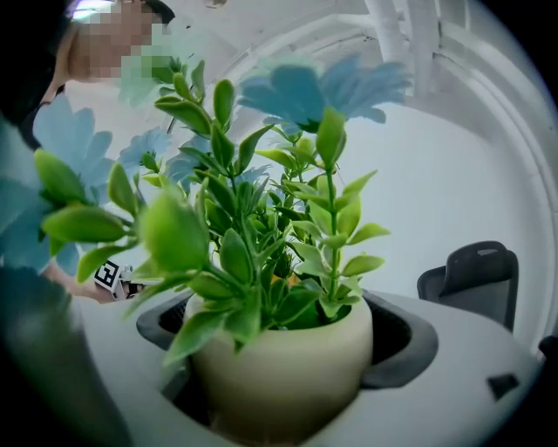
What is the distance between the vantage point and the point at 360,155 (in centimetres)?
61.3

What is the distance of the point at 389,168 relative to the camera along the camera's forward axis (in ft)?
1.690

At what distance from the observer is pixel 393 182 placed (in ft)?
1.643

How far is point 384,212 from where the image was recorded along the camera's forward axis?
0.522 metres

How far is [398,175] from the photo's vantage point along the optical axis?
48.8 cm

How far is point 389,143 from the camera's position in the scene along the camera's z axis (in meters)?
0.505

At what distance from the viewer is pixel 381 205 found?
53.4 cm

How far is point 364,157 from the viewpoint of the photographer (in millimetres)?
597
